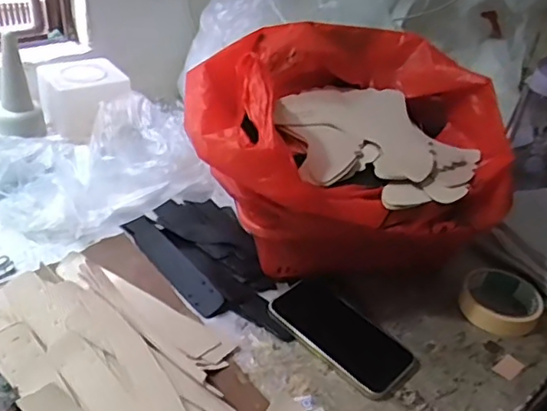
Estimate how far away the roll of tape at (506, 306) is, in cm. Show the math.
Opposite edges: (458, 303), (544, 303)
Real span ≈ 10.4 cm
Apparent span = 544 - 458 = 86 px
Focal length ≈ 570 px
Depth = focal length * real span / apparent span = 570 * 10.4 / 86 = 68.9 cm
